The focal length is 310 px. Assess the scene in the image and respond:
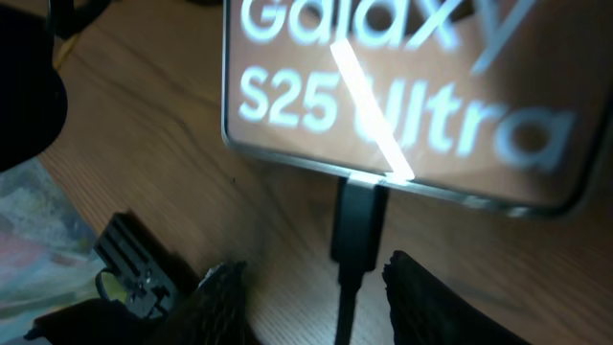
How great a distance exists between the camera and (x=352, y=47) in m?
0.061

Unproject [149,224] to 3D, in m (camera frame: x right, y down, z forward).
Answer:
(-0.211, 0.074, 0.425)

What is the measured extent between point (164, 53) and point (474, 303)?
520 mm

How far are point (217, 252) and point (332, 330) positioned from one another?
16.1cm

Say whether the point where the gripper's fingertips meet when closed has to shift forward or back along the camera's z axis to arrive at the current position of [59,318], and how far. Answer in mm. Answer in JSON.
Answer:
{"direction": "forward", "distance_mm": 136}

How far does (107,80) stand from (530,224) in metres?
0.622

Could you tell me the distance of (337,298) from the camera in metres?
0.314

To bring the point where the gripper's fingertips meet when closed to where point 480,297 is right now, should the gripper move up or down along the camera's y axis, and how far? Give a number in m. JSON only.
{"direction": "down", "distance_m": 0.076}

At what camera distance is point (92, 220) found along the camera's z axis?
0.469 meters

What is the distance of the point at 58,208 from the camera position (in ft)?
2.470

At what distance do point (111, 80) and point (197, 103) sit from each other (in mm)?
202

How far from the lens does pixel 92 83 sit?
1.768 feet

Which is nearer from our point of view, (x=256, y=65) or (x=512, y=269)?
(x=256, y=65)

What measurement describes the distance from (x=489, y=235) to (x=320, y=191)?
0.546 ft

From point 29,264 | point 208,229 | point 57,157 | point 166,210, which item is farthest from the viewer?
point 29,264

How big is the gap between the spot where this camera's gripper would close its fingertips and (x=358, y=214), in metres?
0.036

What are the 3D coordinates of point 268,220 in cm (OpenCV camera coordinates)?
(-4.0, 5.8, 36.0)

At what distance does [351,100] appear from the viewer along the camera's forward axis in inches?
2.48

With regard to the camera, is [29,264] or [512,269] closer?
[512,269]

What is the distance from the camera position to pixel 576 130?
0.049 meters

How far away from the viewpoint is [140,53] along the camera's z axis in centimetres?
50.5

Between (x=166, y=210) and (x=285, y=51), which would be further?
(x=166, y=210)

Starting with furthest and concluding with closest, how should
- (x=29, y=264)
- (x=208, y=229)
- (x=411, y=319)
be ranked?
(x=29, y=264)
(x=208, y=229)
(x=411, y=319)

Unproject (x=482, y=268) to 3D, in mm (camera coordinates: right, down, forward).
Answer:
(158, 87, 273)

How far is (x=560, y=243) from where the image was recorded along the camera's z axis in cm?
25.6

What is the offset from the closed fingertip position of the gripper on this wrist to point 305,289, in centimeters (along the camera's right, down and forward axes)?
(0.2, 9.1, 23.4)
